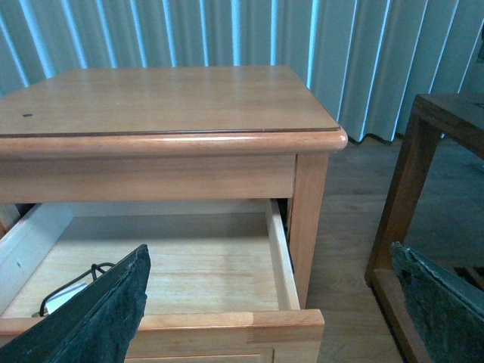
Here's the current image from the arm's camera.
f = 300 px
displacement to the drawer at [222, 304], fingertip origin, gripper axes left by 0.033 m, down by 0.244 m and forward by 0.172 m
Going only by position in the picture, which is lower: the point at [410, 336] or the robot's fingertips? the point at [410, 336]
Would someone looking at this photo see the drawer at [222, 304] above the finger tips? no
